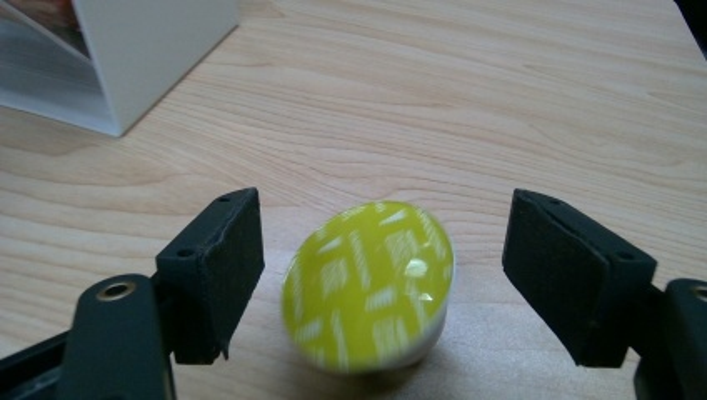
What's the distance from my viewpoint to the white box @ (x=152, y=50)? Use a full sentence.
The distance between the lens and the white box @ (x=152, y=50) is 18.4 centimeters.
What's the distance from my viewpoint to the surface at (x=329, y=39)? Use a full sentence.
The distance between the lens and the surface at (x=329, y=39) is 24.7 centimeters.
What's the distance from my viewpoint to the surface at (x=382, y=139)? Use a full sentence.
The distance between the lens and the surface at (x=382, y=139) is 18.8 centimeters.
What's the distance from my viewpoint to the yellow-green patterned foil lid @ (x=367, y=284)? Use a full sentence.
The distance between the lens and the yellow-green patterned foil lid @ (x=367, y=284) is 10.4 centimeters.
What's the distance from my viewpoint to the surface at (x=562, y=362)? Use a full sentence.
The distance between the lens and the surface at (x=562, y=362) is 12.5 centimeters.
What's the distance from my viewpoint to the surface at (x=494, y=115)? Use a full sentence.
The distance between the lens and the surface at (x=494, y=115) is 20.4 centimeters.
